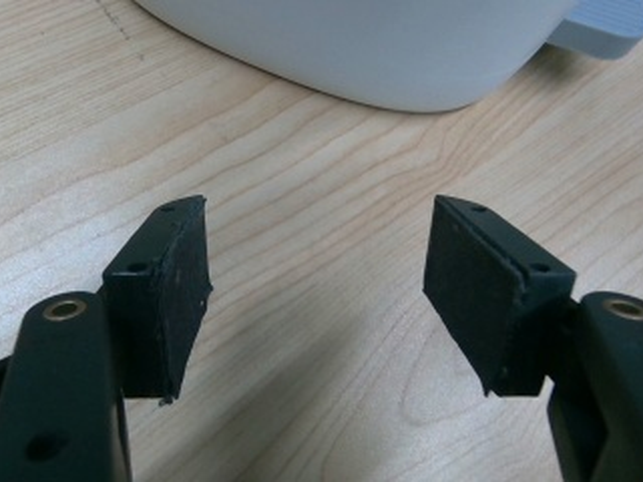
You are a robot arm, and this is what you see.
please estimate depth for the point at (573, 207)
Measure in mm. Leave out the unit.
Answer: 162
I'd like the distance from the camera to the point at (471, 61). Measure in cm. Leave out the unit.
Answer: 14
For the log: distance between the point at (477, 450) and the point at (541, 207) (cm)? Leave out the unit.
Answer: 9
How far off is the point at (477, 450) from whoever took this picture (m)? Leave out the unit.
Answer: 0.12
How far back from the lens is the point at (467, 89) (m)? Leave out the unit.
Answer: 0.16
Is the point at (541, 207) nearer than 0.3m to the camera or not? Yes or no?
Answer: yes
